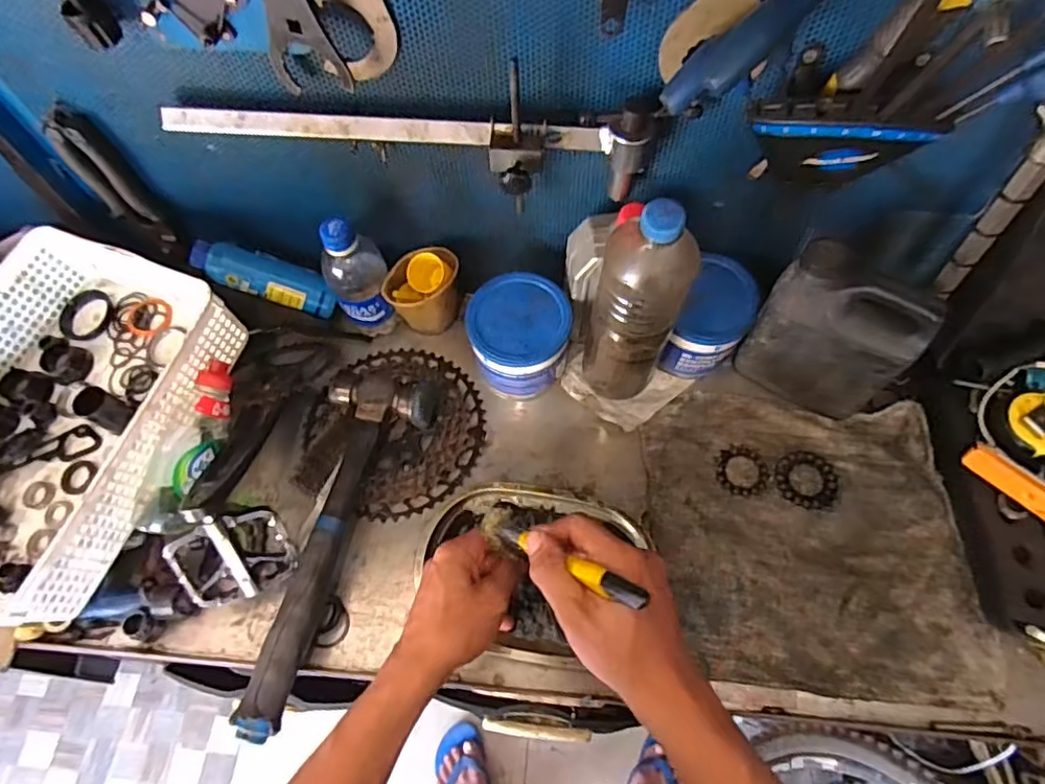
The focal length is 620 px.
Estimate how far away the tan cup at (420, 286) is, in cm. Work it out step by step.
Edge pixels: (426, 247), (426, 334)
Real size parallel to the image plane ~ 9.7 cm
Size in the image = 334 - 247 = 87 px
Depth = focal length * real size / size in the image = 620 * 9.7 / 87 = 69.1 cm
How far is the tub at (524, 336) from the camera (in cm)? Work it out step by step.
Edge pixels: (517, 272), (518, 398)
Real size parallel to the image plane ~ 13.3 cm
Size in the image = sqrt((518 - 517)**2 + (398 - 272)**2) = 126 px
Depth = focal length * real size / size in the image = 620 * 13.3 / 126 = 65.4 cm
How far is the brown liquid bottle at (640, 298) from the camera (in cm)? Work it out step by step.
Edge pixels: (676, 200), (592, 390)
Real size parallel to the image plane ~ 18.7 cm
Size in the image = sqrt((676 - 592)**2 + (390 - 200)**2) = 208 px
Depth = focal length * real size / size in the image = 620 * 18.7 / 208 = 55.7 cm
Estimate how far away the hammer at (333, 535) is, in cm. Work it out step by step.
Edge pixels: (421, 380), (240, 739)
Real size parallel to the image plane ~ 39.3 cm
Size in the image = sqrt((421 - 240)**2 + (739 - 380)**2) = 402 px
Depth = focal length * real size / size in the image = 620 * 39.3 / 402 = 60.6 cm
